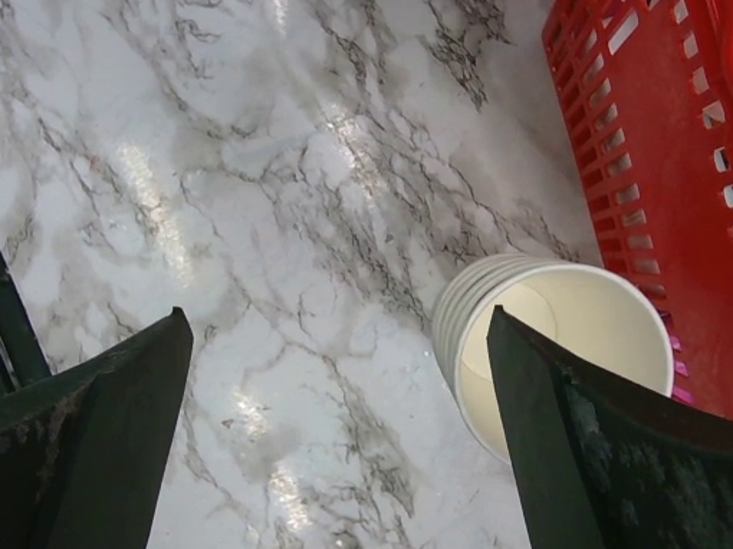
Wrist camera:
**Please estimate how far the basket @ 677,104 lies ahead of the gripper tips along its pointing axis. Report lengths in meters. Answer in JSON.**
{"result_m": 0.129}

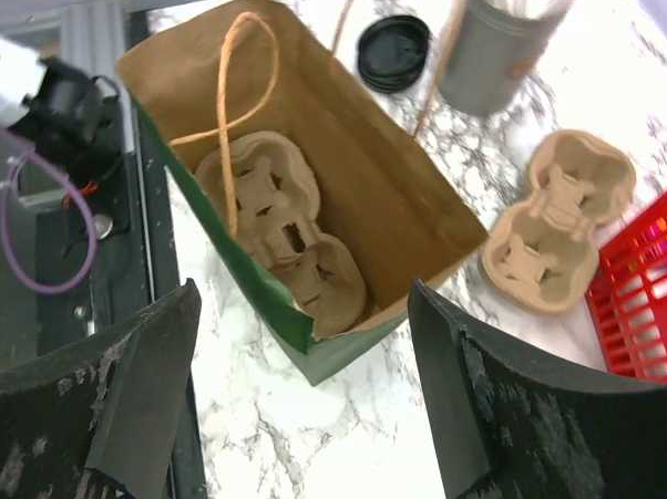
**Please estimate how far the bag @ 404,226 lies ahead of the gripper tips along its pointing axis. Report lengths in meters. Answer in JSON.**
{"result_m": 0.135}

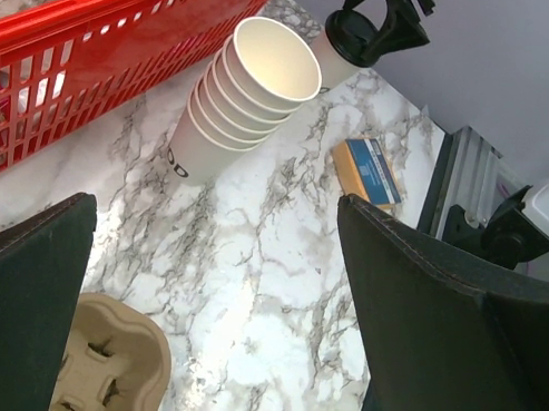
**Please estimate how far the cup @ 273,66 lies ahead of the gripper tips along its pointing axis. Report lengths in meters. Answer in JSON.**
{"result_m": 0.250}

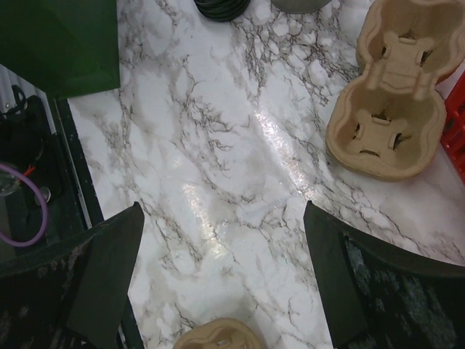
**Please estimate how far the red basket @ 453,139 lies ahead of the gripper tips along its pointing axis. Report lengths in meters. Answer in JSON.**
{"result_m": 0.134}

